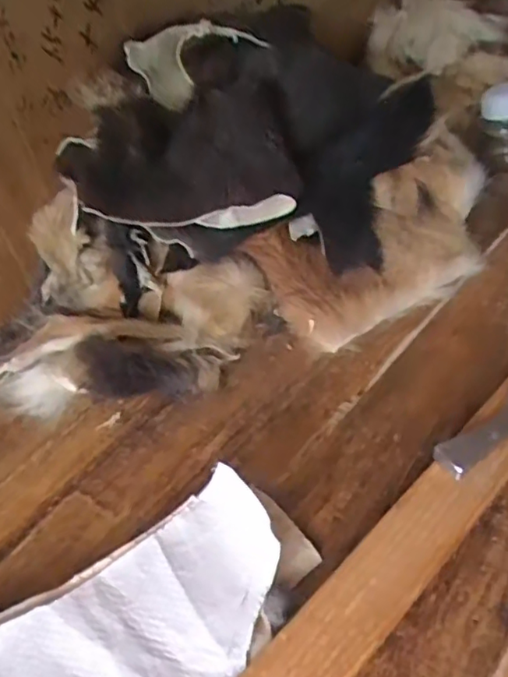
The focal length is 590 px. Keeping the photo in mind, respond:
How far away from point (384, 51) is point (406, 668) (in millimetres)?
768

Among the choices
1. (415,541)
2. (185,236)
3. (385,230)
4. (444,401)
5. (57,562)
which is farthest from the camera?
(385,230)

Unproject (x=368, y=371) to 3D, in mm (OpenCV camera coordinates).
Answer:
(96, 28, 496)

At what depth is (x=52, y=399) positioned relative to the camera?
52.0 cm

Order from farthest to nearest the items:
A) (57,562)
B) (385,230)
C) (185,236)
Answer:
1. (385,230)
2. (185,236)
3. (57,562)

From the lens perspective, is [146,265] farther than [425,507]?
Yes

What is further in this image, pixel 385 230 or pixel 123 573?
pixel 385 230

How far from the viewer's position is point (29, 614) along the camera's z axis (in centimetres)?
36.1

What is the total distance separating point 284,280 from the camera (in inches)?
20.98

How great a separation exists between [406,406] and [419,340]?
0.069m

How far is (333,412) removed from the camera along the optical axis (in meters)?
0.466

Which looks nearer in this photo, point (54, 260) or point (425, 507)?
point (425, 507)

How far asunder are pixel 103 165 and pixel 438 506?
375 millimetres

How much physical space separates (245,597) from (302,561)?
0.047 metres

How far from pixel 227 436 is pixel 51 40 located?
1.289ft

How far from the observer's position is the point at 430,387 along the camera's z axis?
18.22 inches

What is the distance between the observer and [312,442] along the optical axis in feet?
1.477

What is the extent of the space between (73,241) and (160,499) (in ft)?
0.944

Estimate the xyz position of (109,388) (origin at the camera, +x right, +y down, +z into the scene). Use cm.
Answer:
(-12.2, 4.2, 50.0)

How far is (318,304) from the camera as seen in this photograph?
1.724 feet

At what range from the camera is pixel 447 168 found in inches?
24.04

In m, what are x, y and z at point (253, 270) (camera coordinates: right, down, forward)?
(0.000, -0.061, 0.536)

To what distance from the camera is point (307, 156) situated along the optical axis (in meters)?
0.546
